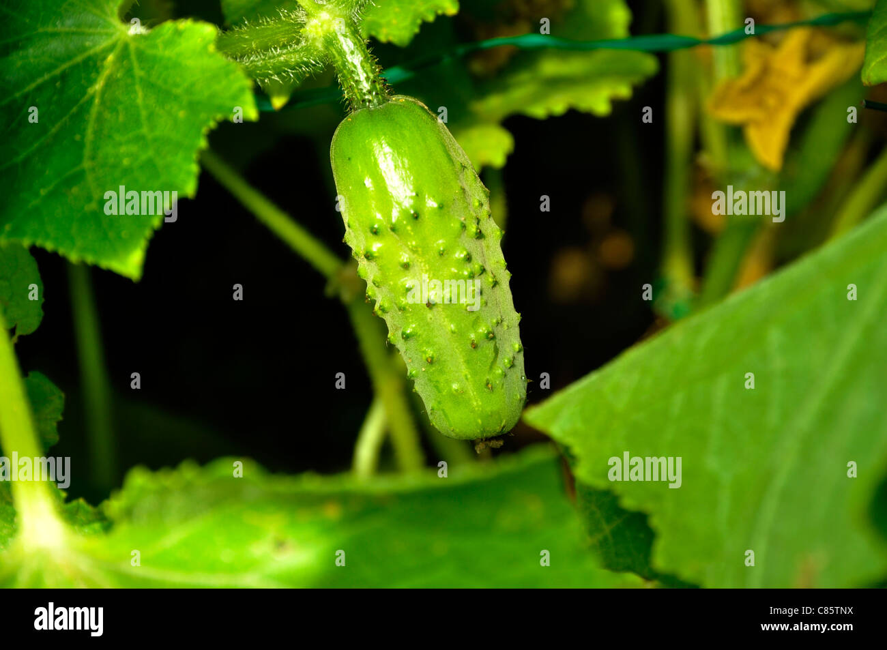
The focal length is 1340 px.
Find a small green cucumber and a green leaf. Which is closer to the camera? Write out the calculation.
Small green cucumber: pixel (426, 247), depth ≈ 32.7 cm
Green leaf: pixel (563, 84), depth ≈ 41.6 cm
Depths: 32.7 < 41.6
Answer: small green cucumber
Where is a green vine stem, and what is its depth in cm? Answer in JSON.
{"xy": [349, 297], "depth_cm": 41.3}
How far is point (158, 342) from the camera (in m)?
0.481
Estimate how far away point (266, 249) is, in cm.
48.9
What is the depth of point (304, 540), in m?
0.303
